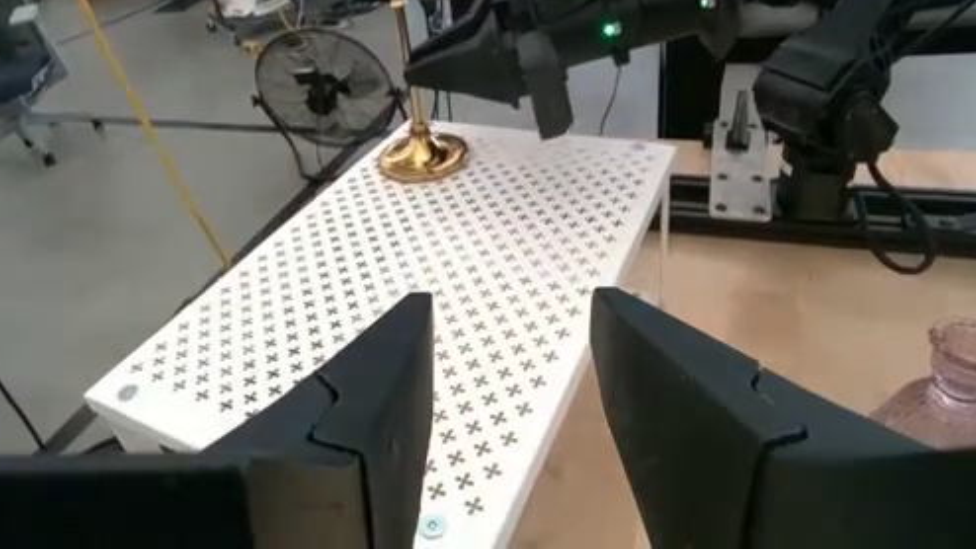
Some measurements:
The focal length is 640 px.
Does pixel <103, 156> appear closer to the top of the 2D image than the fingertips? Yes.
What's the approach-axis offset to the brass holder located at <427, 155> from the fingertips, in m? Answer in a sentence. Projected onto the approach axis, the distance from the fingertips to the brass holder located at <427, 155> comes to 0.339 meters.
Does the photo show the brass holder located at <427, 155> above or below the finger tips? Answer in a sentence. The brass holder located at <427, 155> appears above the finger tips in the photo.
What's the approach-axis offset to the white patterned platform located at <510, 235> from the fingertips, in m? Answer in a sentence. Projected onto the approach axis, the distance from the fingertips to the white patterned platform located at <510, 235> comes to 0.247 meters.
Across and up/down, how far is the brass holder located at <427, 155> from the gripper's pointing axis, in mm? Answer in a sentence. To line the gripper up with the brass holder located at <427, 155> in its own frame, it should move 26 millimeters to the left and 69 millimeters down.
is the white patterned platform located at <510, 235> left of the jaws No
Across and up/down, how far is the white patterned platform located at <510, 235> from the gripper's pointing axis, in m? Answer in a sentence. In the end effector's frame, pointing the fingers straight at the white patterned platform located at <510, 235> calls for a shift of 0.026 meters to the right and 0.092 meters down.
